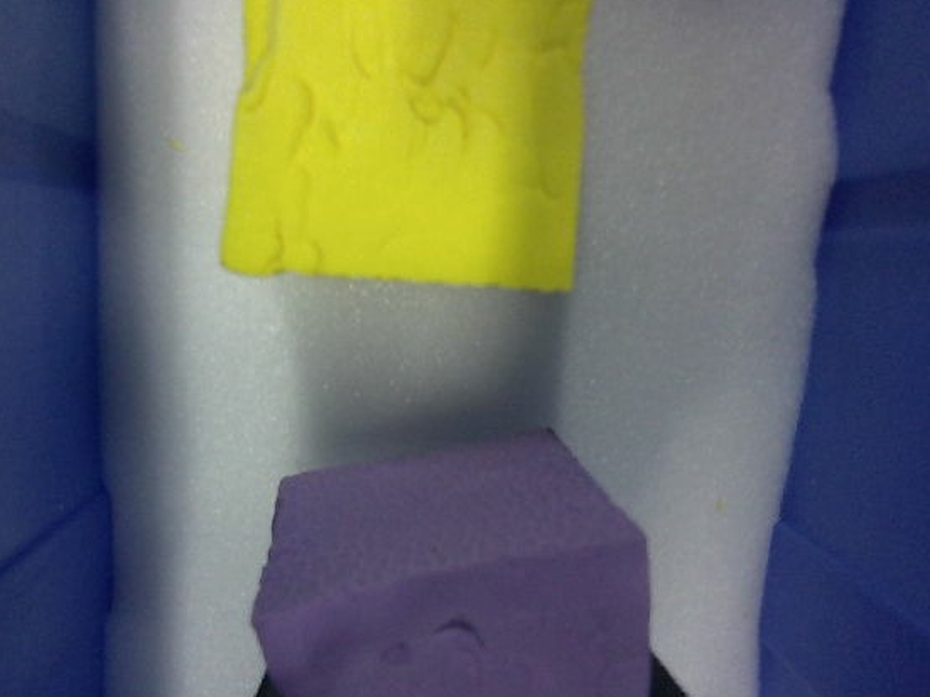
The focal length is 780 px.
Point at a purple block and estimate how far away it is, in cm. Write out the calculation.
Location: (451, 606)
Endpoints: (255, 608), (647, 608)
Apparent size = 647 - 255 = 392 px
True size ≈ 5.4 cm
Distance = focal length × true size / apparent size = 780 × 5.4 / 392 = 10.7 cm
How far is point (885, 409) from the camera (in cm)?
16.5
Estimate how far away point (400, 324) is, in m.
0.196
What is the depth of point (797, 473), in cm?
19.6
